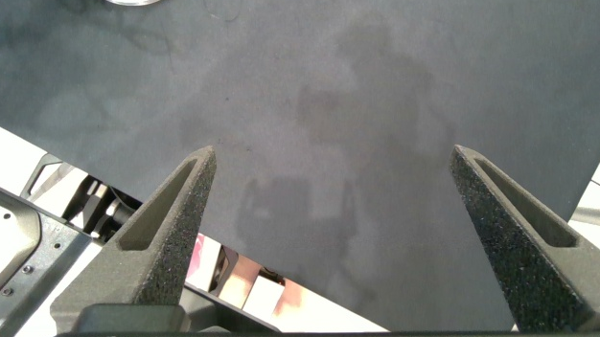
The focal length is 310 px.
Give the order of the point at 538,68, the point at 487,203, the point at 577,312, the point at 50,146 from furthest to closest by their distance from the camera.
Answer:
the point at 538,68 → the point at 50,146 → the point at 487,203 → the point at 577,312

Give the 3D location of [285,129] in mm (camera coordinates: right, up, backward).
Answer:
(-16, 42, -341)

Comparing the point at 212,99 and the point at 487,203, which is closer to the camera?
the point at 487,203

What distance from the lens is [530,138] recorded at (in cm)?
35.2

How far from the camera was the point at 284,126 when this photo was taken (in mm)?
341

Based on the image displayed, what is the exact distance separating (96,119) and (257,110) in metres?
0.17

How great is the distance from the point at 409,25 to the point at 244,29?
7.21 inches

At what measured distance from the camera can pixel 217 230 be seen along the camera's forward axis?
339mm

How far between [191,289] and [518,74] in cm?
46.0

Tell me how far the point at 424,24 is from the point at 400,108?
3.90 inches

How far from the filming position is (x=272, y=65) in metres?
0.34

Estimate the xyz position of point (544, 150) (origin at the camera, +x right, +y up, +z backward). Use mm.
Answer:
(282, 20, -352)

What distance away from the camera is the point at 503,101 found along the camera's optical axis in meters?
0.35

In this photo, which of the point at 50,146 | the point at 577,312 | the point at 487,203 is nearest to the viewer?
the point at 577,312

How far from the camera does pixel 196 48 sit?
0.34 m

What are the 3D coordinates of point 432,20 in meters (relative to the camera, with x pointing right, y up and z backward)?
(0.149, 0.167, -0.347)

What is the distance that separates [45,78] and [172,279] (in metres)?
0.36

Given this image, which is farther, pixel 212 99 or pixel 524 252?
pixel 212 99

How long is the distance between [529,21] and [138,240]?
1.471ft

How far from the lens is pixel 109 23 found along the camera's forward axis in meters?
0.33

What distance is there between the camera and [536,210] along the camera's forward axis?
0.288 feet

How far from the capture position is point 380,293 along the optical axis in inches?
13.63
